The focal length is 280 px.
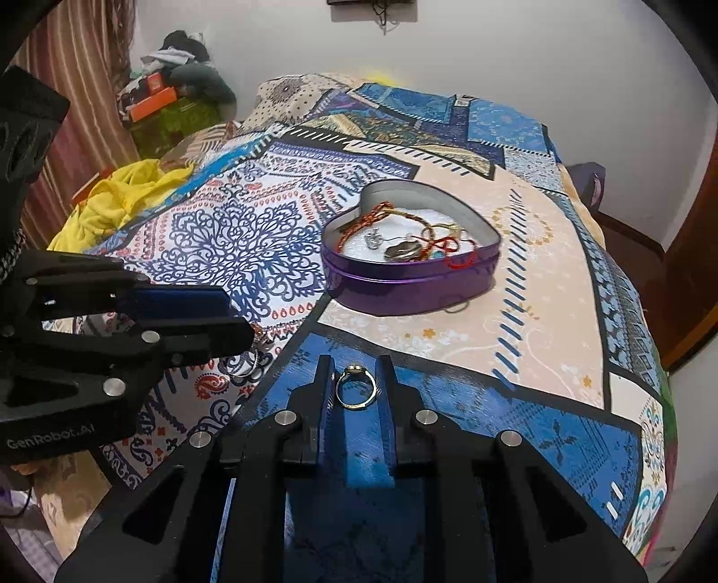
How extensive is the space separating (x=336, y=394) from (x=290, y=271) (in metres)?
0.083

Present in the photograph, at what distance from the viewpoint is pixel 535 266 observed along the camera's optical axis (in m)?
0.157

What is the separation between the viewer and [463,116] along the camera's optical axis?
0.529m

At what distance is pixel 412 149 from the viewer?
258mm

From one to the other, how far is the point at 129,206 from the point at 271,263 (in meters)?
0.537

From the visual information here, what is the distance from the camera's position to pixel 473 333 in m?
0.129

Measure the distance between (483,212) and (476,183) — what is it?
2.17 inches

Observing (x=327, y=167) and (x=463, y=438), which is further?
(x=327, y=167)

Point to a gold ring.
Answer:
[355, 388]

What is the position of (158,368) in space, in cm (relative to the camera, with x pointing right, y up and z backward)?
(-6.2, -2.3, -7.2)

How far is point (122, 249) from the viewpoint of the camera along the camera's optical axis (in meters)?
0.161

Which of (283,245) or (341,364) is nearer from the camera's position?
(341,364)

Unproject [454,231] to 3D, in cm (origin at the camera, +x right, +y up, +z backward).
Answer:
(6.4, 4.0, -15.8)

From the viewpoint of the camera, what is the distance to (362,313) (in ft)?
0.487

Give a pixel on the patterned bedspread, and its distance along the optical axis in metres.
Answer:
(516, 314), 0.134 metres

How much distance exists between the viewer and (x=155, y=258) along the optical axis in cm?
16.8

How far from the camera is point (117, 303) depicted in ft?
0.300

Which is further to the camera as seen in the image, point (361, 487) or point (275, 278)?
point (275, 278)

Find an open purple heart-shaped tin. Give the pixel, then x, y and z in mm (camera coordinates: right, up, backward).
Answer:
[413,287], at (30, 5, -131)

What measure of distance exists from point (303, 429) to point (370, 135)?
1.001 ft
